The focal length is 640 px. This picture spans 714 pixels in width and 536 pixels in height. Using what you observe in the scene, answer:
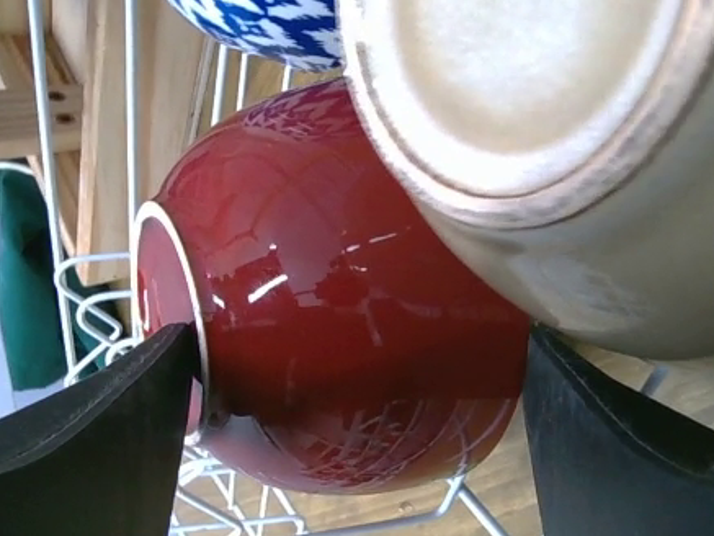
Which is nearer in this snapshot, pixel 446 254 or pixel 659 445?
pixel 659 445

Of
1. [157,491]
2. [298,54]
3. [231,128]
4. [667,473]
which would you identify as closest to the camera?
[667,473]

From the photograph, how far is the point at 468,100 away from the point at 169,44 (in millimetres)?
241

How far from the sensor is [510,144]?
7.1 centimetres

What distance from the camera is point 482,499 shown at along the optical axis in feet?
0.710

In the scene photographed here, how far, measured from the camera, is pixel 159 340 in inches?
5.11

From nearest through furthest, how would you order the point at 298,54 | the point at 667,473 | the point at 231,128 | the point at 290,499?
the point at 667,473 → the point at 231,128 → the point at 298,54 → the point at 290,499

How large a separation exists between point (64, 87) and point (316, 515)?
1.081 feet

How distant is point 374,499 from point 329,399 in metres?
0.163

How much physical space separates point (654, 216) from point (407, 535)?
22.8 centimetres

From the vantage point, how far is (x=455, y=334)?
0.129m

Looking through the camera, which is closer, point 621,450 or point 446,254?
point 621,450

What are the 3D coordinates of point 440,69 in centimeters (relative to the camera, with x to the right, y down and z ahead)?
(1.0, -2.4, 7.7)

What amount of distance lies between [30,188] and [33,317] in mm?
101

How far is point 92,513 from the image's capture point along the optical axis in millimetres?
93

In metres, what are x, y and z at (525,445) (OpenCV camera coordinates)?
(0.052, 0.054, 0.194)

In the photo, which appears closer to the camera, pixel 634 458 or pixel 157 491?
pixel 634 458

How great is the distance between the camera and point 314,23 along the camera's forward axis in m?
0.163

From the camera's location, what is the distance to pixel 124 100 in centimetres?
29.4

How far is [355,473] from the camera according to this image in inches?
5.58

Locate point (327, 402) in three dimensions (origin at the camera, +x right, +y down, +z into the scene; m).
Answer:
(-0.006, 0.027, 0.129)

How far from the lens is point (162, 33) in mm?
276

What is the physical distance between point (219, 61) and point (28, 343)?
0.320m
